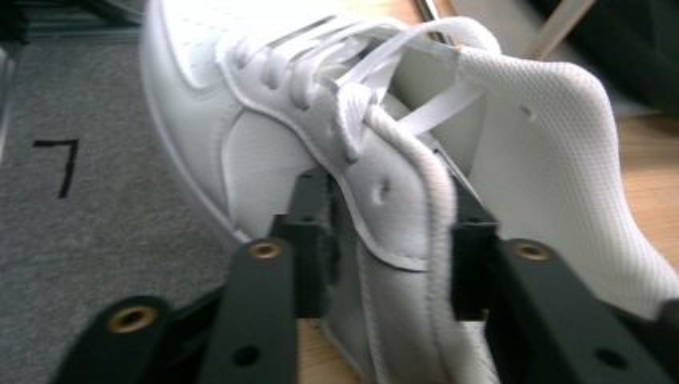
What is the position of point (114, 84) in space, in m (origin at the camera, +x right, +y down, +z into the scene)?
(-0.630, -0.303, 0.965)

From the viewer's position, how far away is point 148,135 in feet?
2.984

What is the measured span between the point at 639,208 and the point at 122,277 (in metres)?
0.864

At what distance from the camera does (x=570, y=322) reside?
0.179 ft

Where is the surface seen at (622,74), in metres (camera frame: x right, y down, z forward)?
(0.192, -0.080, 0.235)

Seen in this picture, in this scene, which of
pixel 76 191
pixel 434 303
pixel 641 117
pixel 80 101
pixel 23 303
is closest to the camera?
pixel 434 303

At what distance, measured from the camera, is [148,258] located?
773 mm

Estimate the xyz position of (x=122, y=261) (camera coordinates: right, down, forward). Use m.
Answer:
(-0.479, 0.153, 0.761)

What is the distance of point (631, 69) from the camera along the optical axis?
0.745ft

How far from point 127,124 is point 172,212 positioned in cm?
29.3

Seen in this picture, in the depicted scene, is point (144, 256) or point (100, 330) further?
point (144, 256)

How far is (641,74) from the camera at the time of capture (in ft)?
0.733

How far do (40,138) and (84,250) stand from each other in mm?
336

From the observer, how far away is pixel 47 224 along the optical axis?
2.531 feet

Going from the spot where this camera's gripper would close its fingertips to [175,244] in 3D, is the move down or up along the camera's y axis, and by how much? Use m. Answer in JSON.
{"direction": "down", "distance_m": 0.112}

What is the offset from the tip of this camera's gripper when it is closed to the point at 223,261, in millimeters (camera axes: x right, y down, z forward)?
(-276, 152, 683)

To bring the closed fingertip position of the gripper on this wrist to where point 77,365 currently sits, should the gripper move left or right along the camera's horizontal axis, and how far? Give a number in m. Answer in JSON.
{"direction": "left", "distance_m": 0.047}

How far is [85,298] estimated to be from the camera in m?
0.718

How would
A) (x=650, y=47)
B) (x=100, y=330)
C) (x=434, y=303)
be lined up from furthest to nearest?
1. (x=650, y=47)
2. (x=434, y=303)
3. (x=100, y=330)

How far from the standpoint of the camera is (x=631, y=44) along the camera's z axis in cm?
22.4

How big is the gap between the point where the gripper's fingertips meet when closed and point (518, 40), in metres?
0.221

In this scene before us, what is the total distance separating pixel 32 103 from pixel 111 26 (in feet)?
1.093

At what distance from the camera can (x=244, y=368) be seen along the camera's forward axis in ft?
0.155

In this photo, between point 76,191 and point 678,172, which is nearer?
point 678,172

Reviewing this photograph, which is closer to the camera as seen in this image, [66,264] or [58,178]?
[66,264]

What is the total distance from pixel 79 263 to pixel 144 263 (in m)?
0.134

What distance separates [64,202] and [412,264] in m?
0.969
